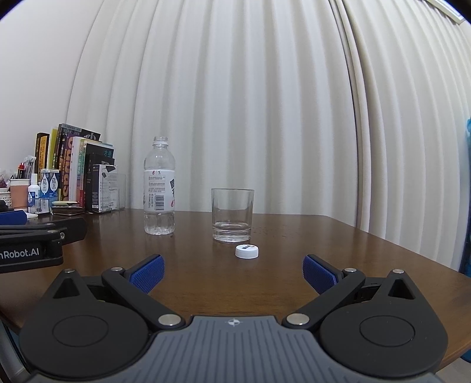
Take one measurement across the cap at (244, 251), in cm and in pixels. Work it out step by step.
Actual size ≈ 3.0 cm
Opposite edges: (235, 251), (258, 251)
Apparent size = 258 - 235 = 23 px
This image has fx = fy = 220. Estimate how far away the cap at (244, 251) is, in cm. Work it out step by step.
Distance = focal length · actual size / apparent size = 220 · 3.0 / 23 = 28.7 cm
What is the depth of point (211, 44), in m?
0.72
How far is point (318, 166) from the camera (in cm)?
73.7
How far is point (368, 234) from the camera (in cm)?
39.6
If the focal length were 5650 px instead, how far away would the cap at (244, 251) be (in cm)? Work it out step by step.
Distance = focal length · actual size / apparent size = 5650 · 3.0 / 23 = 737.0 cm
